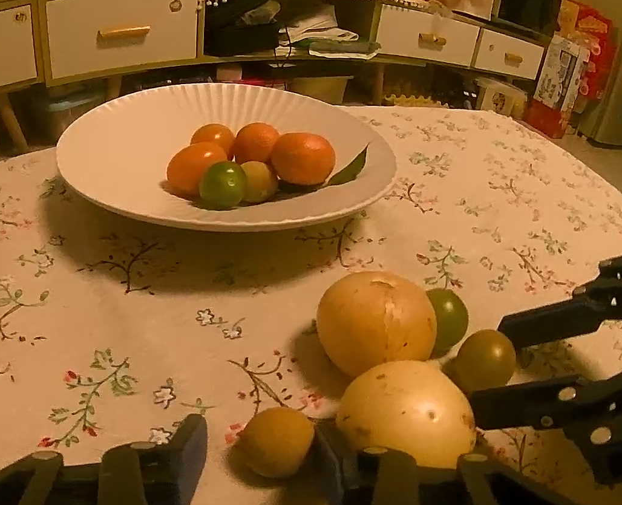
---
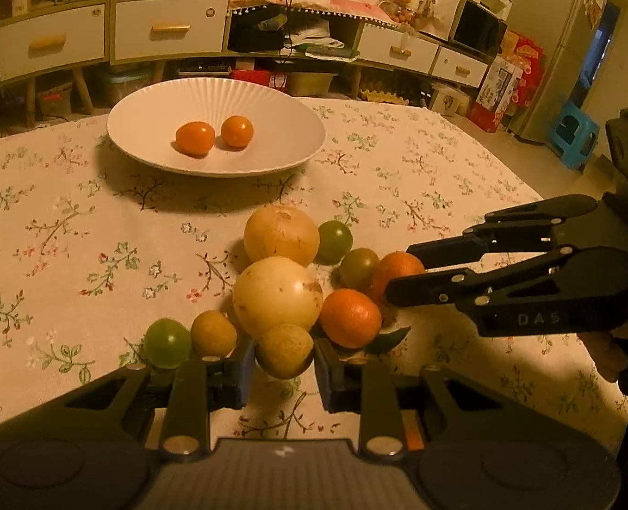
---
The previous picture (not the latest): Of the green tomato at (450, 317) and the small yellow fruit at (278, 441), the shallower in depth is the small yellow fruit.
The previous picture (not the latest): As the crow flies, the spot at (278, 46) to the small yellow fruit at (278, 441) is 1179 millimeters.
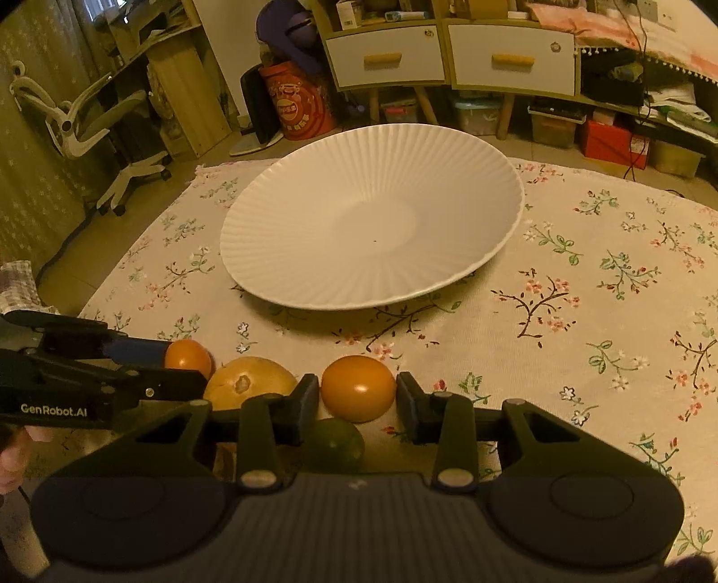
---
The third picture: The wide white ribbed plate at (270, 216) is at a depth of 251 millimeters.
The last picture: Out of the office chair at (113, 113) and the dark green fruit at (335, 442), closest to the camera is the dark green fruit.
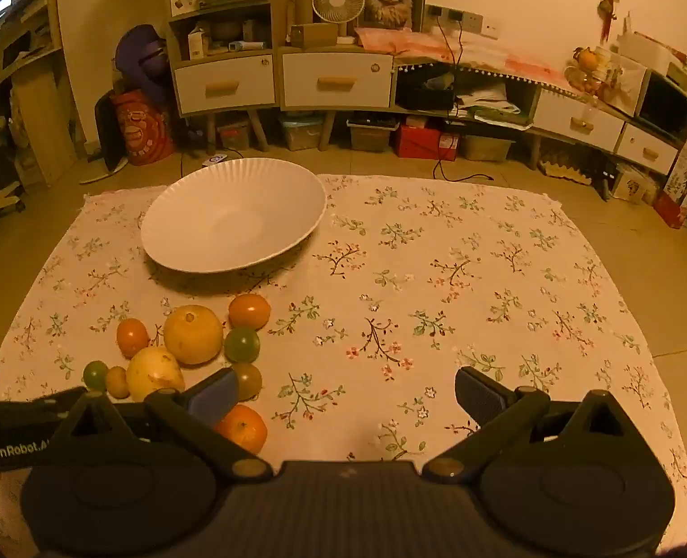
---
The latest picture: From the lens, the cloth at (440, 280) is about 327 millimeters away.
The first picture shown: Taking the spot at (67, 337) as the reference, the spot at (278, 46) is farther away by 957 millimeters.
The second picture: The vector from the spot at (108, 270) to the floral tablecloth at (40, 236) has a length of 72 millimeters.
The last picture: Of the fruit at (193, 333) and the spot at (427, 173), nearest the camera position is the fruit at (193, 333).
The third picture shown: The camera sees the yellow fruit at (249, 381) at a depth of 146 millimeters.
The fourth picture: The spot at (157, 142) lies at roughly 1171 millimeters from the camera.
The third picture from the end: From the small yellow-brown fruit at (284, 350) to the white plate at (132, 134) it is 246 millimeters.
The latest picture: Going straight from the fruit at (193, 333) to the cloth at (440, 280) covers 234 millimeters.
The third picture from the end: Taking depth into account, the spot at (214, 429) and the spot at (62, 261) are 155 millimeters apart.
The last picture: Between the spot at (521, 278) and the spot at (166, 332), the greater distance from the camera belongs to the spot at (521, 278).
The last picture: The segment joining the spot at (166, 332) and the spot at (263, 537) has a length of 248 millimeters.
